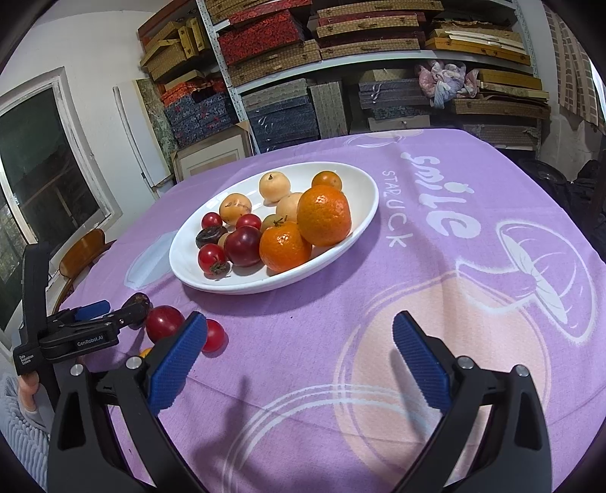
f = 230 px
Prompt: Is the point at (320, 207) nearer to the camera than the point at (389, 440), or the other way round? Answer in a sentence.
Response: Looking at the point at (389, 440) and the point at (320, 207), what sits nearer the lens is the point at (389, 440).

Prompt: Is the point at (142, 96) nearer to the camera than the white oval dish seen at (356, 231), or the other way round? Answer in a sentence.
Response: Looking at the white oval dish seen at (356, 231) and the point at (142, 96), what sits nearer the lens is the white oval dish seen at (356, 231).

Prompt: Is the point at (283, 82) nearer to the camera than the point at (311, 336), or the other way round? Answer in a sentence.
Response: Looking at the point at (311, 336) and the point at (283, 82), what sits nearer the lens is the point at (311, 336).

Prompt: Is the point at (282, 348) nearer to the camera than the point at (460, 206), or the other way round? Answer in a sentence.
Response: Looking at the point at (460, 206) and the point at (282, 348), what sits nearer the lens is the point at (282, 348).

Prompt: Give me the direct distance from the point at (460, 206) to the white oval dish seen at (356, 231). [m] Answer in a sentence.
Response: The distance separating the point at (460, 206) and the white oval dish seen at (356, 231) is roughly 0.158 m.

